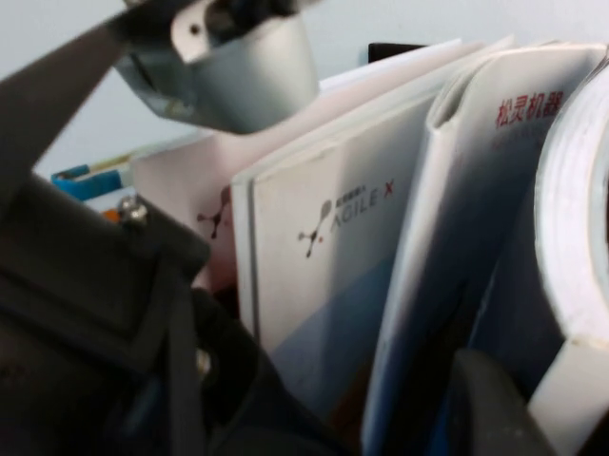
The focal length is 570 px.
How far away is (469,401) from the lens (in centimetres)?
9.5

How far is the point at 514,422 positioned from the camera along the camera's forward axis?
8.6cm

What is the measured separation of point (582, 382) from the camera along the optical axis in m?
0.099

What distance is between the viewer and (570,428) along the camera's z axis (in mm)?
109
